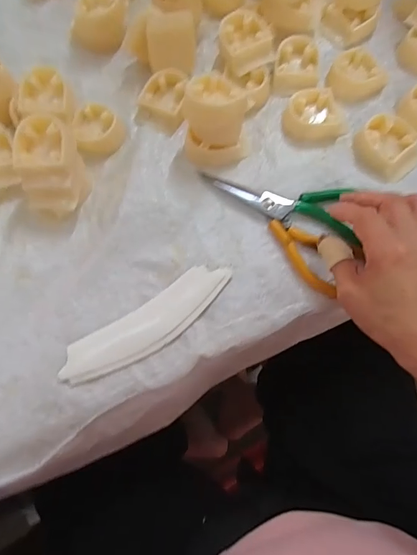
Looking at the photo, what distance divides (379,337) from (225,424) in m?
0.58

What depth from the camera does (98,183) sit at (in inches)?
15.14

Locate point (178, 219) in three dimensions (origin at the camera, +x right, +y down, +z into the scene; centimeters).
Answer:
(-2.8, -5.4, 36.6)

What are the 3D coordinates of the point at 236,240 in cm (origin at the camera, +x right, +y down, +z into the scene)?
(2.6, -3.4, 36.1)

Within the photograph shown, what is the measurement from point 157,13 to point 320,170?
0.22 meters

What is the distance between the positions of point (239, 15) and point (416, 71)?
193 millimetres

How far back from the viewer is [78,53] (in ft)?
1.42

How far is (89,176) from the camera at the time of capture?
0.39 meters

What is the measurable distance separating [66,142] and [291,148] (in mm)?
214

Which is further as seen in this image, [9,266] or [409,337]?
[9,266]

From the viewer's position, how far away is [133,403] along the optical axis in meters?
0.33

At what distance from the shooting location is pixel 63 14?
0.47m

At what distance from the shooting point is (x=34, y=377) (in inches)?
12.84

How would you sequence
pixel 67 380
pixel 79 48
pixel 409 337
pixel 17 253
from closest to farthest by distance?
pixel 409 337
pixel 67 380
pixel 17 253
pixel 79 48

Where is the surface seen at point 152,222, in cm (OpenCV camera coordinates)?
(-5.2, -5.2, 36.3)

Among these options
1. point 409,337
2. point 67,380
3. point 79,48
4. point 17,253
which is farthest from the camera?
point 79,48

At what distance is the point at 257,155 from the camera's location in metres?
0.39

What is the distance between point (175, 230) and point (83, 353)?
5.31 inches

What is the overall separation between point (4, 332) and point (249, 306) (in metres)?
0.21

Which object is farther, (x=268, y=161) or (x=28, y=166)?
(x=268, y=161)

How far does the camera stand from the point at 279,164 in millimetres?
383

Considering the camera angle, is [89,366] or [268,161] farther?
[268,161]

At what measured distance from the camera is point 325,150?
39.1 cm
